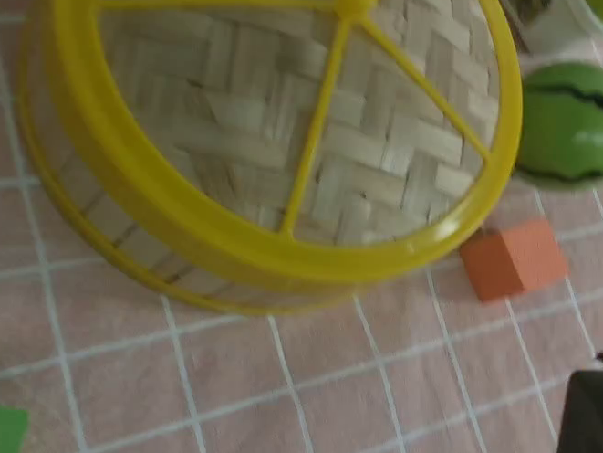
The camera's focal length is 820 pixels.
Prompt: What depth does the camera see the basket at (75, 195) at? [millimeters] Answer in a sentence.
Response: By my estimate, the basket at (75, 195) is 333 millimetres from the camera.

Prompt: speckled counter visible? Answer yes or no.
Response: No.

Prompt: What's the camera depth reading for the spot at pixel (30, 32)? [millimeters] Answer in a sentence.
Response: The distance from the camera to the spot at pixel (30, 32) is 340 millimetres.

